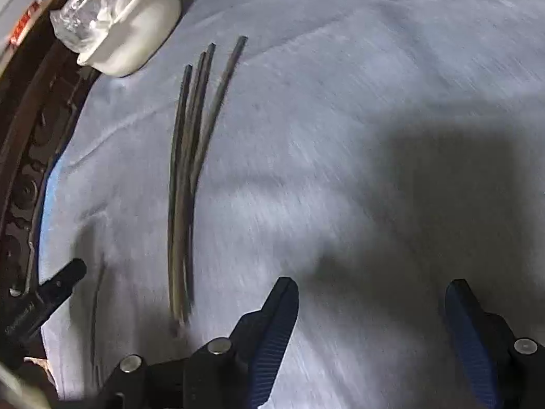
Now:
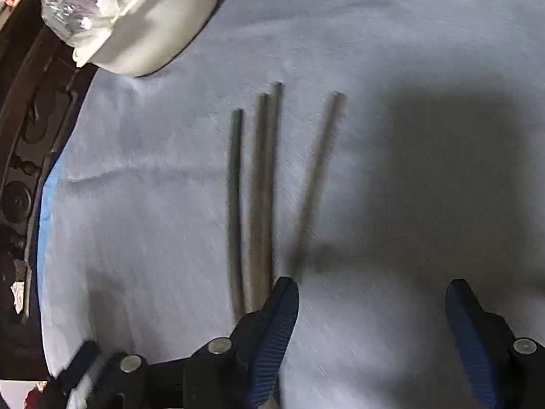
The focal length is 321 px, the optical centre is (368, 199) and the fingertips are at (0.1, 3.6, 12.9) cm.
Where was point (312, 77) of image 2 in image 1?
[231, 35]
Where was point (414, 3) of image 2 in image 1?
out of view
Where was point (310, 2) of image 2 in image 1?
out of view
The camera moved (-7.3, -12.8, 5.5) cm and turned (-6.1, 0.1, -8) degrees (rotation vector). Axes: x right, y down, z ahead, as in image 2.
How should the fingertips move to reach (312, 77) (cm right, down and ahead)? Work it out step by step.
Same point in image 1: (231, 35)
Lens distortion: too large to triangulate
Estimated depth ≈ 18.8 cm
Right of the camera ≈ -3.5 cm
Down from the camera ≈ -7.6 cm
From the fingertips = (right, down, depth) − fingertips = (-3.5, -7.6, 18.8) − (0.1, 3.6, 12.9) = (-3.6, -11.2, 5.9) cm
Between the fingers? no
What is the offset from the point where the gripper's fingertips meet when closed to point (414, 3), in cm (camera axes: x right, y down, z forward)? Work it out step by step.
Same point in image 1: out of view, so can't triangulate
Estimated depth ≈ 18.5 cm
Right of the camera ≈ 3.1 cm
Down from the camera ≈ -13.2 cm
From the fingertips = (right, down, depth) − fingertips = (3.1, -13.2, 18.5) − (0.1, 3.6, 12.9) = (3.0, -16.8, 5.6) cm
Between the fingers? no
